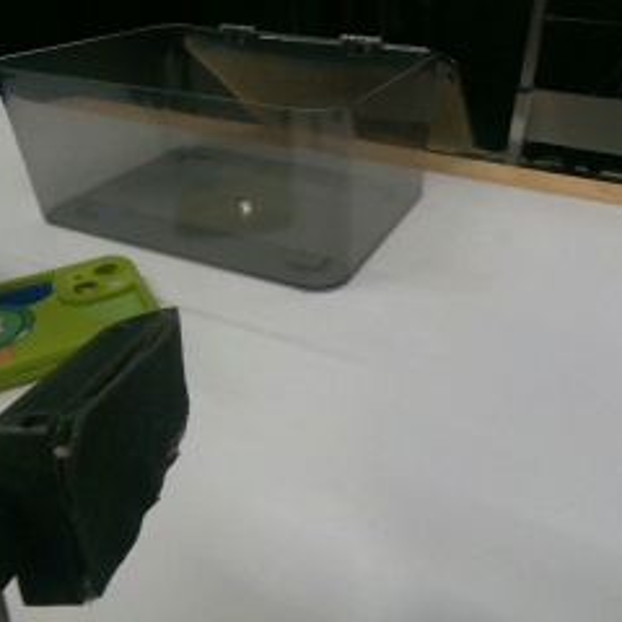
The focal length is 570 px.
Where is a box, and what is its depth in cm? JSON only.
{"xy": [218, 141], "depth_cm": 27.6}
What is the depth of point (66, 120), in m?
0.31
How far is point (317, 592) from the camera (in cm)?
17.1
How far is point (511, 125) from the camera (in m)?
1.73
